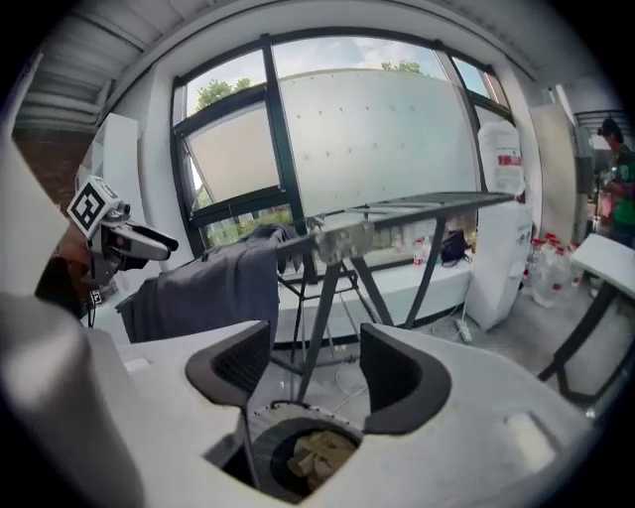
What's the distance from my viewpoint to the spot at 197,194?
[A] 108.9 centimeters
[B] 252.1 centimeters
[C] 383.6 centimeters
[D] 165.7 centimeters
A
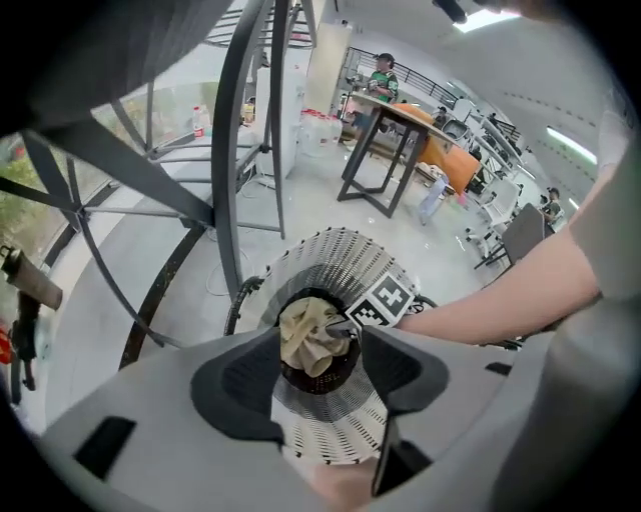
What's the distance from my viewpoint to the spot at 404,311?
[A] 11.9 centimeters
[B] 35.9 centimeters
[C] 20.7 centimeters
C
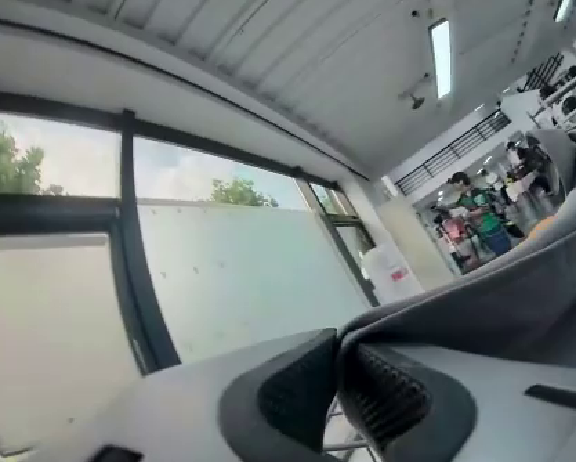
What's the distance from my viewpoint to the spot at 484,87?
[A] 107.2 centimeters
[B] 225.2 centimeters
B
